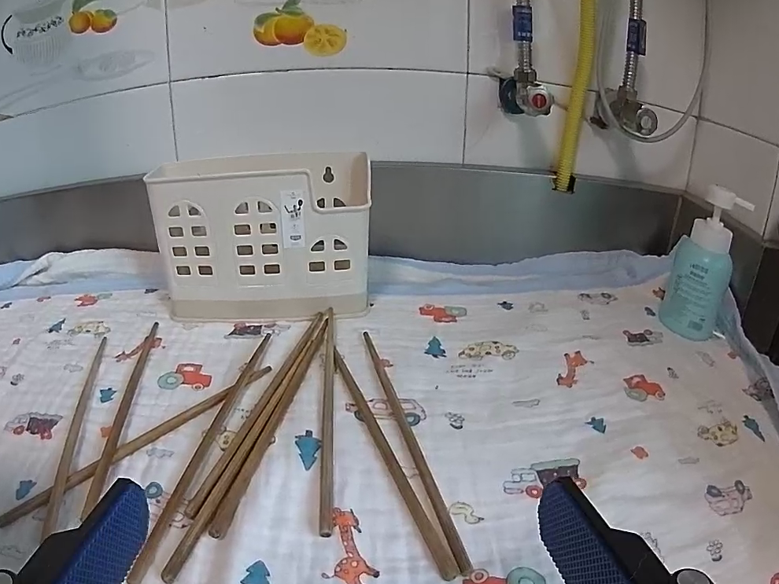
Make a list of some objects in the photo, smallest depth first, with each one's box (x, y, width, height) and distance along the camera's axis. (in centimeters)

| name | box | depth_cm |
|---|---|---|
| wooden chopstick | [334, 351, 123, 230] | 24.0 |
| wooden chopstick | [363, 331, 110, 245] | 24.0 |
| wooden chopstick | [209, 320, 118, 219] | 27.3 |
| wooden chopstick | [184, 314, 139, 206] | 30.4 |
| teal pump bottle | [659, 185, 96, 155] | 38.3 |
| beige plastic basket | [145, 152, 226, 169] | 40.2 |

